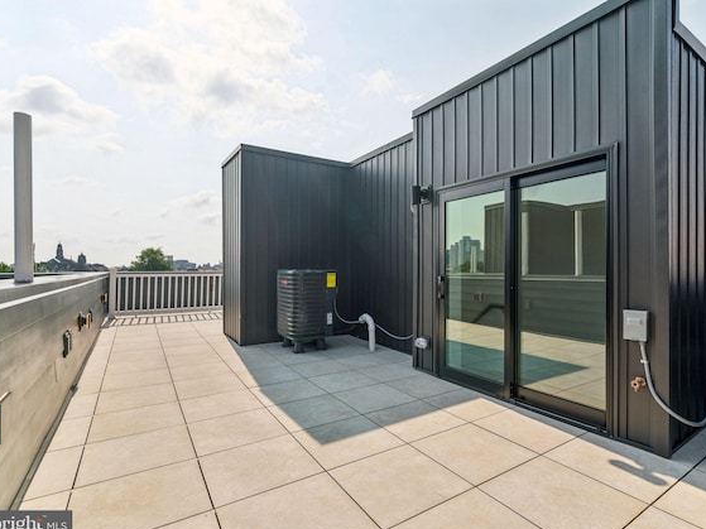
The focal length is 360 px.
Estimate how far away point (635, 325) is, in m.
2.242
